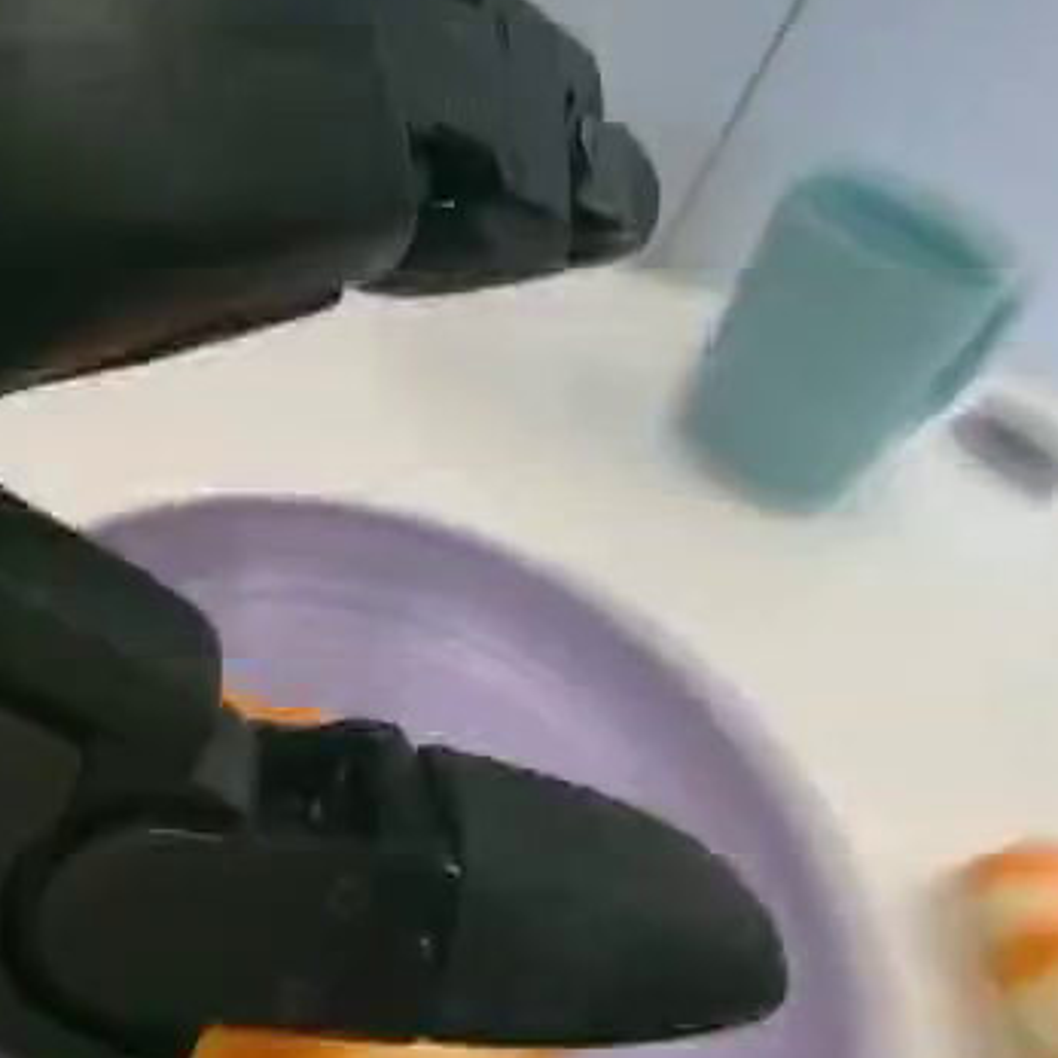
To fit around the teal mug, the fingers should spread 106 millimeters.
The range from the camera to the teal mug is 359 millimeters.
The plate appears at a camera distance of 280 millimeters.
